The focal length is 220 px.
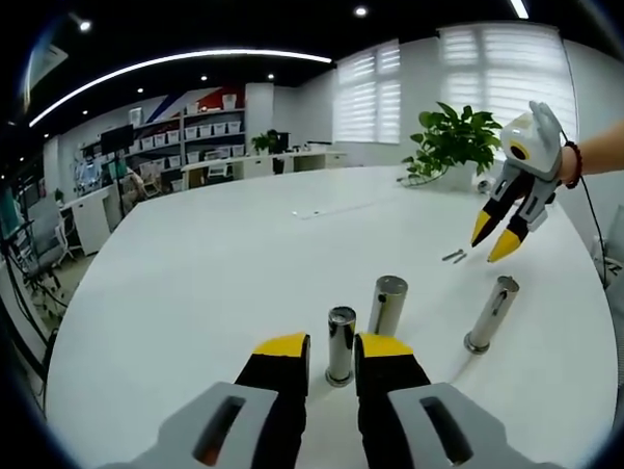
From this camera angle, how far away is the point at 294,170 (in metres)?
4.190

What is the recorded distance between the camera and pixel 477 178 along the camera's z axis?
2.539 ft

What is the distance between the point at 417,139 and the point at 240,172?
2.696 metres

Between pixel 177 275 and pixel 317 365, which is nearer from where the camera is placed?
pixel 317 365

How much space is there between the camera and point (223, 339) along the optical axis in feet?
0.518

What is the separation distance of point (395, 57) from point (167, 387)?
3903 millimetres

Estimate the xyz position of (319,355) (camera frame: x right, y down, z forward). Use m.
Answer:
(0.004, 0.089, 0.146)

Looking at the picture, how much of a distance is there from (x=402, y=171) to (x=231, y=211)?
99.9 cm

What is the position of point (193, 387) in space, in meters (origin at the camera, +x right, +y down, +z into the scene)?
(-0.087, 0.107, 0.112)

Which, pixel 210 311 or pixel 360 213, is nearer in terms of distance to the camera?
pixel 210 311

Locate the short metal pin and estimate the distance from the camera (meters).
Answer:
(341, 338), 0.102 meters

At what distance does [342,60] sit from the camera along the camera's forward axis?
345.7 cm

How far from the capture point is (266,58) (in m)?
3.722

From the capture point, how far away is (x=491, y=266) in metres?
0.231

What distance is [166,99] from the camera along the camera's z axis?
12.247ft

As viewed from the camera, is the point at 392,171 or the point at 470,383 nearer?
the point at 470,383

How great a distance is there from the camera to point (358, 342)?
97mm

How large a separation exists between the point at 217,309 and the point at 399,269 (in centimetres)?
20.8
